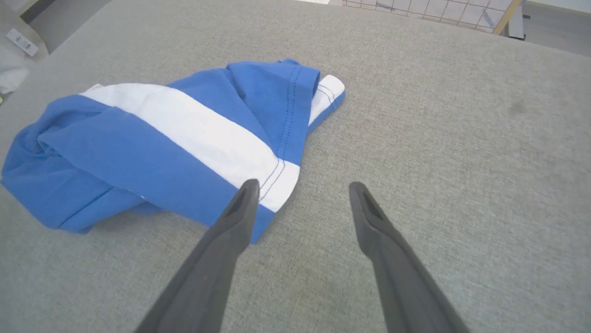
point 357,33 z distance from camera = 254 mm
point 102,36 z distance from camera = 329 mm
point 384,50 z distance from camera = 237 mm
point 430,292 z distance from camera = 57 mm
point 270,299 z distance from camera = 154 mm
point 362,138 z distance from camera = 191 mm
